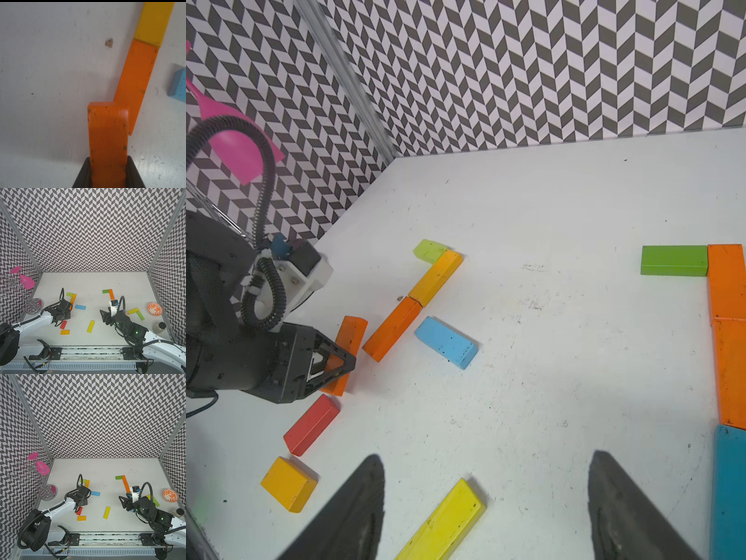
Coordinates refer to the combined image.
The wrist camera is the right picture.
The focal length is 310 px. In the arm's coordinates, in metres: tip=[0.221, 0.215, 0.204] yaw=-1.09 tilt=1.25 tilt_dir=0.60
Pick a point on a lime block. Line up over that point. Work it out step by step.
Lime block: at (429, 250)
Spot straight below the gripper: (566, 556)
Gap right in the picture ~ -0.131 m
Gap up in the picture ~ 0.354 m
Picture right, in the arm's axes = (cos(yaw), sin(yaw)) = (cos(-1.09), sin(-1.09)) = (0.462, -0.887)
Picture up, in the arm's axes = (-sin(yaw), cos(yaw)) = (0.887, 0.462)
Move = gap right * picture right + gap up * picture up = -0.131 * (0.462, -0.887) + 0.354 * (0.887, 0.462) = (0.253, 0.280) m
New position = tip + move = (0.221, 0.215) + (0.253, 0.280) = (0.474, 0.495) m
Length of the move = sqrt(0.253**2 + 0.280**2) = 0.377 m
Lined up already (within 0.02 m)? 0.377 >= 0.02, so no
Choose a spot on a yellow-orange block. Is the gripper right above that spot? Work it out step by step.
Yellow-orange block: at (436, 277)
Spot straight below the gripper: (566, 556)
Gap right in the picture ~ -0.115 m
Gap up in the picture ~ 0.292 m
Picture right, in the arm's axes = (cos(yaw), sin(yaw)) = (cos(-1.09), sin(-1.09)) = (0.462, -0.887)
Picture up, in the arm's axes = (-sin(yaw), cos(yaw)) = (0.887, 0.462)
Move = gap right * picture right + gap up * picture up = -0.115 * (0.462, -0.887) + 0.292 * (0.887, 0.462) = (0.206, 0.237) m
New position = tip + move = (0.221, 0.215) + (0.206, 0.237) = (0.427, 0.452) m
Length of the move = sqrt(0.206**2 + 0.237**2) = 0.314 m
Lined up (within 0.02 m)? 0.314 >= 0.02, so no
